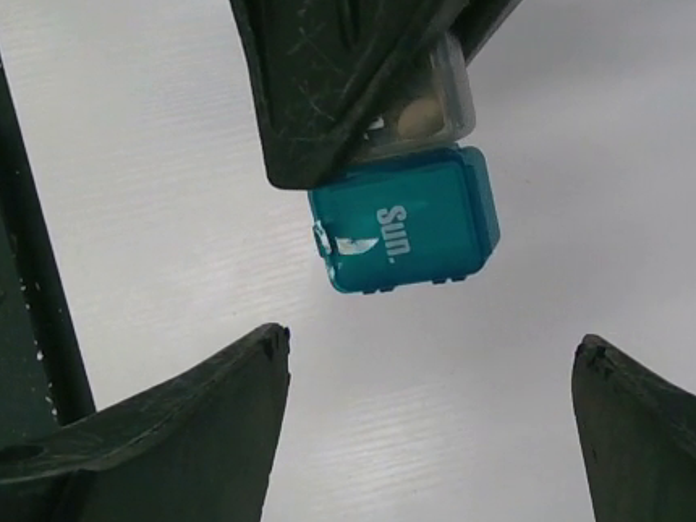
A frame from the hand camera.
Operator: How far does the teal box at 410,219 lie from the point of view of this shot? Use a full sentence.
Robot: Seen from the camera, the teal box at 410,219 lies at a depth of 14.1 cm.
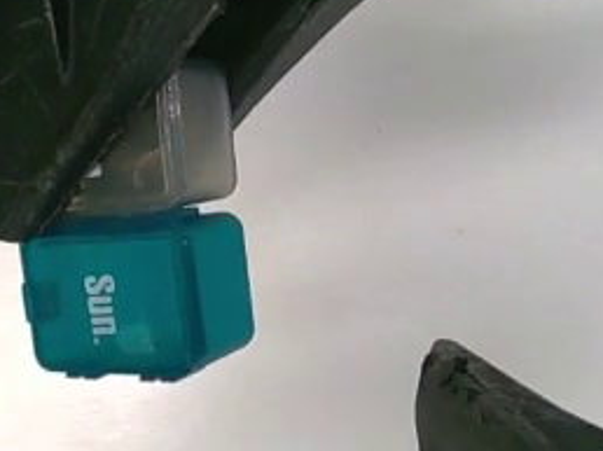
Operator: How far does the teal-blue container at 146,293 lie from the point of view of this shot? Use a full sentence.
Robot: Seen from the camera, the teal-blue container at 146,293 lies at a depth of 16.0 cm.
